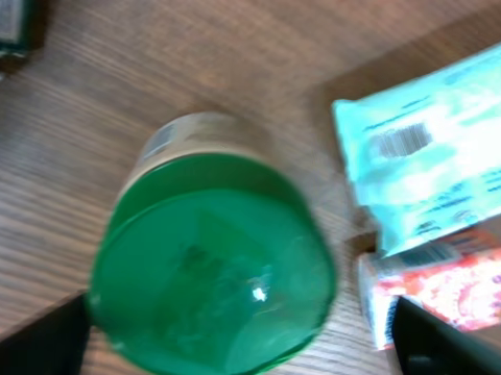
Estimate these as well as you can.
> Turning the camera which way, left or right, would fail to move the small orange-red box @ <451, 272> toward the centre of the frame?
left
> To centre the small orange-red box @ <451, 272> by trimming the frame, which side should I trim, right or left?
left
